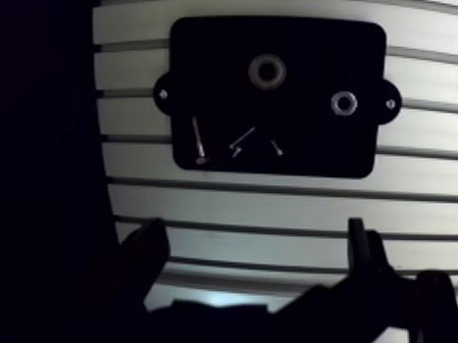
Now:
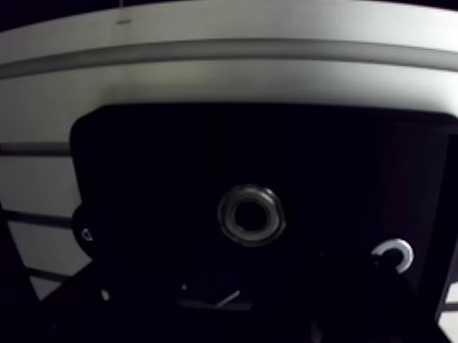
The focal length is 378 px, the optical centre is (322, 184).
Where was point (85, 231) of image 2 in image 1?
[163, 92]
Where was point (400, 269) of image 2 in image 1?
[349, 112]
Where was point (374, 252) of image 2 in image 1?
[333, 98]
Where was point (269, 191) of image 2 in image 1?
[277, 58]
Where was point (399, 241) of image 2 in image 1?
[348, 93]
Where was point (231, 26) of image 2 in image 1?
out of view
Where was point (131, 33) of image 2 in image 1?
out of view
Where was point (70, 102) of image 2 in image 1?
[166, 16]
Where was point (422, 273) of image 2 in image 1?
[363, 116]
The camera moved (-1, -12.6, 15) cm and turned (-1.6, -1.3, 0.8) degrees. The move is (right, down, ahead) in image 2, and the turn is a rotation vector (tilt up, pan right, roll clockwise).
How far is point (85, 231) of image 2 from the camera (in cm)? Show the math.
Same point in image 1: (163, 92)
Lens distortion: too large to triangulate
Estimated depth ≈ 18.9 cm
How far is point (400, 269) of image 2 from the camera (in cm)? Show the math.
Same point in image 1: (349, 112)
Lens distortion: small
With the camera's turn undone = (349, 112) rotated by (1.6, 1.3, -0.8) degrees = (357, 100)
Disparity in y = 100 - 269 = -169 px
Pixels from centre = 100 - 184 = -84 px
Depth = (focal length · move down - pixels from centre · move ahead) / disparity = (378 · (-12.6) - (-84) · 15) / (-169) = (-4762.8 - (-1260)) / (-169) = -3502.8 / (-169) = 20.7 cm
